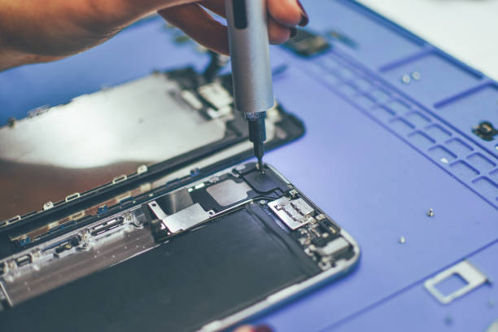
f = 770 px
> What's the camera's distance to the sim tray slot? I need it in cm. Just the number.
26.5
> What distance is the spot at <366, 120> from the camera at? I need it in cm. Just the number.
33.3
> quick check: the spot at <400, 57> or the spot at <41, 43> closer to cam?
spot at <41, 43>
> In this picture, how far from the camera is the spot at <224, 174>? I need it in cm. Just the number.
30.5
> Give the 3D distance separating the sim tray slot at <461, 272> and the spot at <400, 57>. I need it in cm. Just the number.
13.5
